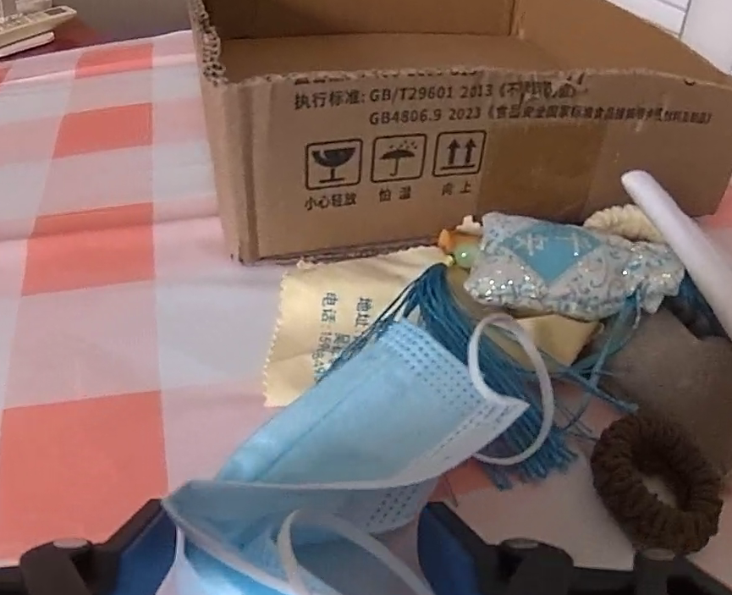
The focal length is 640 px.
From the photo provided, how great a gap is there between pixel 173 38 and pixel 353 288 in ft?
1.039

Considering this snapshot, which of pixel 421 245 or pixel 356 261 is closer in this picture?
pixel 356 261

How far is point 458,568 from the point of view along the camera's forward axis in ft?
0.337

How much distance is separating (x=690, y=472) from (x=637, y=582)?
113mm

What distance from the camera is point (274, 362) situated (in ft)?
0.673

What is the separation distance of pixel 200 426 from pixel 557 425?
0.365 ft

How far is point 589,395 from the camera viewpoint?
19.4 centimetres

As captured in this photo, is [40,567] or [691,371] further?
[691,371]

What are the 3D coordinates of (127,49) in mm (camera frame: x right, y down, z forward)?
(-168, -185, 414)

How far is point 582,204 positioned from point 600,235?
0.190 feet

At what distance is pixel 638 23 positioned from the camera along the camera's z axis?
327 mm

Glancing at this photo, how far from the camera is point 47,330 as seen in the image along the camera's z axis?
209 mm

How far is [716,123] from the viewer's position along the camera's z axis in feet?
0.837

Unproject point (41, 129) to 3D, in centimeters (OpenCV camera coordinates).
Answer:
(-18.4, -10.2, 32.1)

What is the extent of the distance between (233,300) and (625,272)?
0.458ft

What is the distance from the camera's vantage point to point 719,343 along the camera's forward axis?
19.8 centimetres

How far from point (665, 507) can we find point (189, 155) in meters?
0.262

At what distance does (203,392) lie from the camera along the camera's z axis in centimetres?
19.6

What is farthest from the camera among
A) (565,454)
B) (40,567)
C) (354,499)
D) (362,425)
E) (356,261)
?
(356,261)

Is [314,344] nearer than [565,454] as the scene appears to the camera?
No

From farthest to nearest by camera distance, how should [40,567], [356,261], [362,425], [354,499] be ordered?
[356,261] → [362,425] → [354,499] → [40,567]

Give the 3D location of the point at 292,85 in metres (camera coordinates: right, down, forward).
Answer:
(-0.022, -0.068, 0.193)

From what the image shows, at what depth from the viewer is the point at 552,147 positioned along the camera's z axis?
0.241 metres
